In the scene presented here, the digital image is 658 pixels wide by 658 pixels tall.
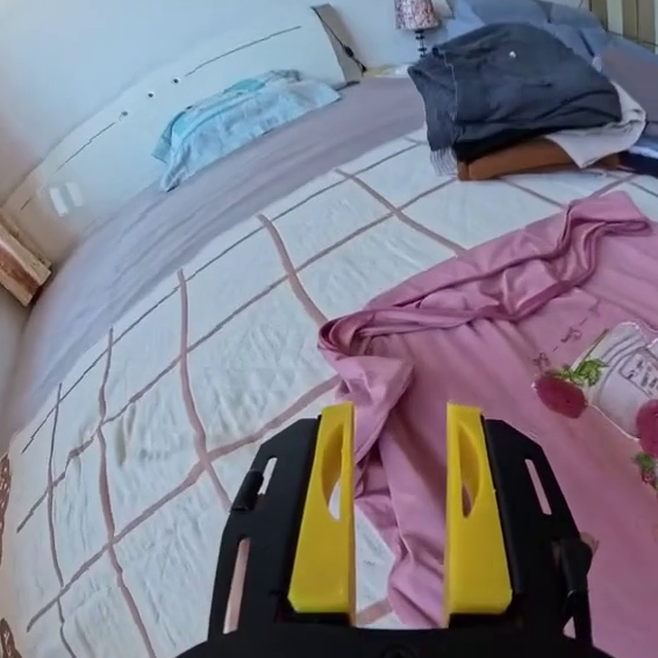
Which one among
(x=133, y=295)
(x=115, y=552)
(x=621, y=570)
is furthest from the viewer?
(x=133, y=295)

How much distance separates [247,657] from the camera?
3.6 centimetres

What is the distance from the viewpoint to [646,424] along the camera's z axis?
18.1 cm

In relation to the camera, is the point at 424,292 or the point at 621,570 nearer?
the point at 621,570

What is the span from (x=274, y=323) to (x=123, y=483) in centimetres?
30.1

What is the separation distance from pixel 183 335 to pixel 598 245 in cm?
61.7

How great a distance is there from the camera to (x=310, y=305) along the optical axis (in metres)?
0.43

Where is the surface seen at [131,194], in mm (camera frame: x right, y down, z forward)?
(-1099, -792, 1622)

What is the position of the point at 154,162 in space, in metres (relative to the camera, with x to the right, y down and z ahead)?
(-0.962, -0.945, 1.584)

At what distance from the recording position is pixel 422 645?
0.115ft

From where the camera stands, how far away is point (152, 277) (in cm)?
73.5

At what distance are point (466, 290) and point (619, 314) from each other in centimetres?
17.4

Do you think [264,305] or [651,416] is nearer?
[651,416]

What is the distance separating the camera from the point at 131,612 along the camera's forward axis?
0.25 metres

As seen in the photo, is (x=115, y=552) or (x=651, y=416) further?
(x=115, y=552)

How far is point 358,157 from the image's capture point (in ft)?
2.44

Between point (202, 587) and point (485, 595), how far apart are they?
0.32 m

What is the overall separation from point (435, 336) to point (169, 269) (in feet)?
2.08

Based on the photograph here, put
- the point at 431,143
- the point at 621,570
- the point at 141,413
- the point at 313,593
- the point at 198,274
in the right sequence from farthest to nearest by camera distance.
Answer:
1. the point at 198,274
2. the point at 431,143
3. the point at 141,413
4. the point at 621,570
5. the point at 313,593

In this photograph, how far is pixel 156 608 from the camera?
244 millimetres

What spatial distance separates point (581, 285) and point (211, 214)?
2.753 ft

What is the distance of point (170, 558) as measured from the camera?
0.28m

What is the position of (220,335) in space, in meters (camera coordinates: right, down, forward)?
(-0.158, 0.005, 0.468)
